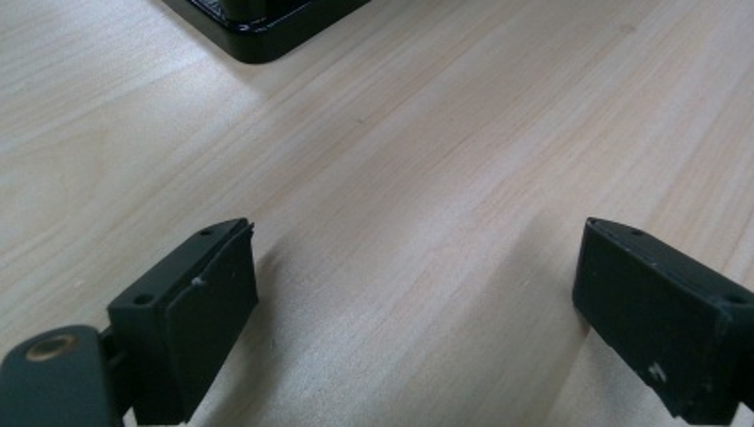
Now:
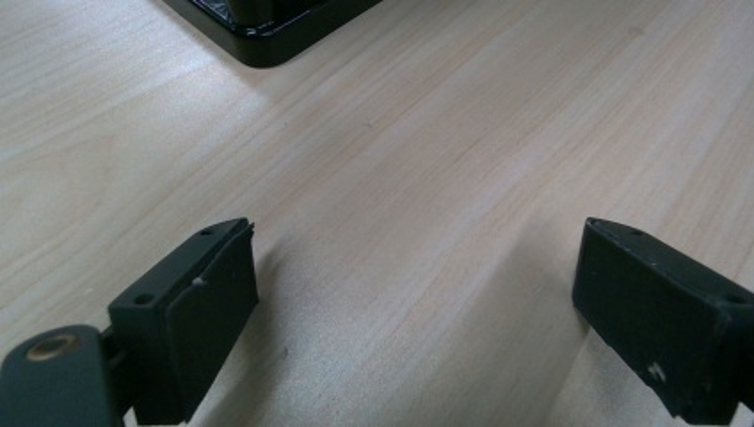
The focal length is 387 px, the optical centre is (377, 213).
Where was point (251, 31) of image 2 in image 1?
[244, 27]
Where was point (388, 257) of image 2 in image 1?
[377, 250]
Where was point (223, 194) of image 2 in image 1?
[214, 188]
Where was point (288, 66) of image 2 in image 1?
[281, 62]
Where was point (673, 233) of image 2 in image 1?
[660, 228]
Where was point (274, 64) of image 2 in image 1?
[267, 61]
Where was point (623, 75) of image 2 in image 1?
[614, 72]
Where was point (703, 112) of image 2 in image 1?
[693, 109]
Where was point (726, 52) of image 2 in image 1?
[717, 50]
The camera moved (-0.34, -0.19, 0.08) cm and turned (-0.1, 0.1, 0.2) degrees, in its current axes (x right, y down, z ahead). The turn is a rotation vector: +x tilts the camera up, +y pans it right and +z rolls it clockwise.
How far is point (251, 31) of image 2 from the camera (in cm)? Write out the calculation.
Same point in image 1: (244, 27)
Lens distortion: small
With the camera's turn undone = (244, 27) rotated by (0.1, -0.1, -0.2) degrees = (242, 27)
Disparity in x = 242 - 251 = -9 px, too small to triangulate
Estimated depth ≈ 13.2 cm
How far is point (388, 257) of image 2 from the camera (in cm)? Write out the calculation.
Same point in image 1: (377, 250)
Lens distortion: small
With the camera's turn undone = (377, 250) rotated by (0.1, -0.1, -0.2) degrees = (376, 249)
Disparity in x = 376 - 388 = -12 px
Pixels from centre = 376 - 377 = -1 px
Depth = (focal length × move right - pixels from centre × move ahead) / disparity = (387 × (-0.34) - (-1) × 0.08) / (-12) = (-131.58 - (-0.08)) / (-12) = -131.5 / (-12) = 11.0 cm
